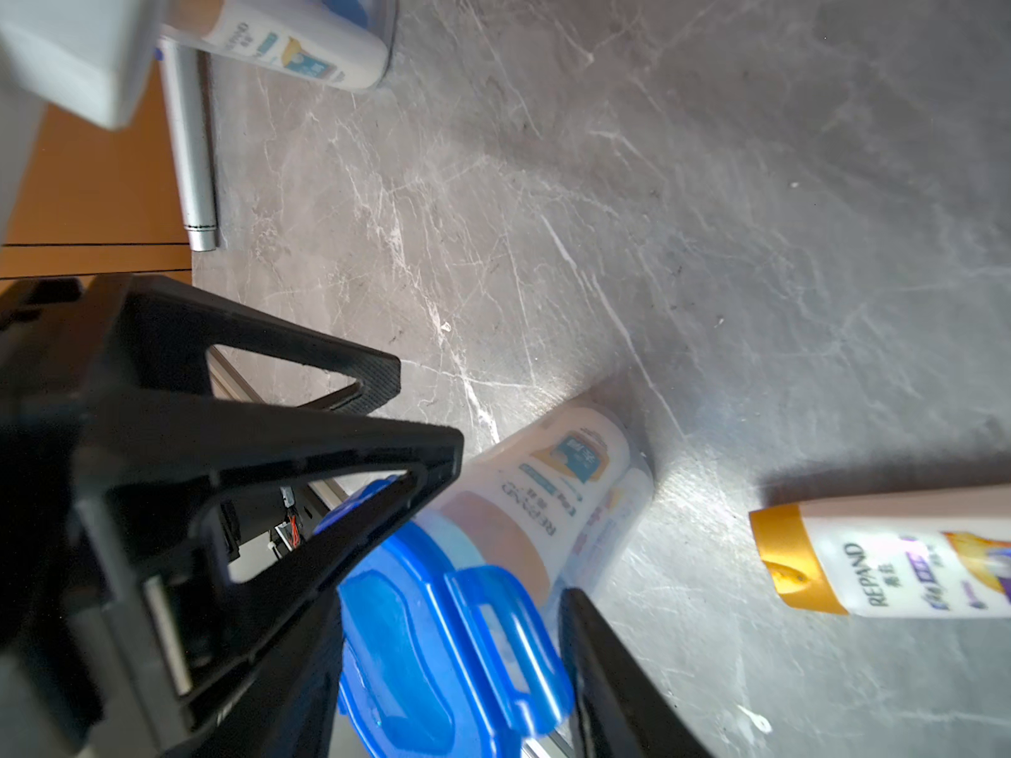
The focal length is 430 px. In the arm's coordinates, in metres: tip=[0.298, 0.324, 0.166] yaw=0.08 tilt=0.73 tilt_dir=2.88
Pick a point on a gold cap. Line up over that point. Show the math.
Gold cap: at (785, 548)
Spot straight below the gripper: (651, 421)
Error right in the image ≈ 0.058 m
Error up in the image ≈ -0.028 m
Image right, in the arm's axes = (cos(yaw), sin(yaw)) = (cos(0.08), sin(0.08)) = (0.997, 0.080)
Image up, in the arm's axes = (-sin(yaw), cos(yaw)) = (-0.080, 0.997)
Move = error right × image right + error up × image up = 0.058 × (0.997, 0.080) + (-0.028) × (-0.080, 0.997) = (0.060, -0.023) m
Target = tip + move = (0.298, 0.324) + (0.060, -0.023) = (0.358, 0.301) m
Distance to move = √(0.060² + (-0.023)²) = 0.064 m
Already lined up (within 0.02 m)? 0.064 ≥ 0.02, so no
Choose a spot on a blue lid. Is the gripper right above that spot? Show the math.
Blue lid: at (431, 696)
Spot straight below the gripper: (651, 421)
Error right in the image ≈ -0.015 m
Error up in the image ≈ -0.043 m
Image right, in the arm's axes = (cos(yaw), sin(yaw)) = (cos(0.08), sin(0.08)) = (0.997, 0.080)
Image up, in the arm's axes = (-sin(yaw), cos(yaw)) = (-0.080, 0.997)
Move = error right × image right + error up × image up = -0.015 × (0.997, 0.080) + (-0.043) × (-0.080, 0.997) = (-0.012, -0.044) m
Target = tip + move = (0.298, 0.324) + (-0.012, -0.044) = (0.286, 0.280) m
Distance to move = √((-0.012)² + (-0.044)²) = 0.046 m
Lined up (within 0.02 m)? 0.046 ≥ 0.02, so no
